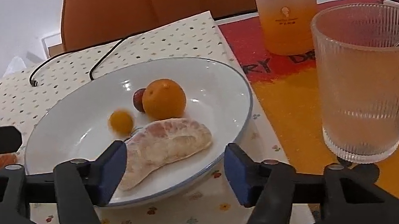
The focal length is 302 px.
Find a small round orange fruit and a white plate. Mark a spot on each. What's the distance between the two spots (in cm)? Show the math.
Small round orange fruit: at (122, 121), depth ≈ 27.9 cm
White plate: at (69, 132), depth ≈ 29.2 cm
Offset across the image ≈ 6.0 cm
Depth offset = 29.2 − 27.9 = 1.3 cm
Total distance = √(offset across the image² + depth offset²) = √(6.0² + 1.3²) = 6.1 cm
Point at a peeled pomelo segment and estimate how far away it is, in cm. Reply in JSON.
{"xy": [170, 149], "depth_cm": 23.6}
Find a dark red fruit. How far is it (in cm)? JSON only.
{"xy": [138, 99], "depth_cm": 30.5}
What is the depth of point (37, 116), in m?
0.379
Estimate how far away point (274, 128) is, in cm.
25.6
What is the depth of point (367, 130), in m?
0.173
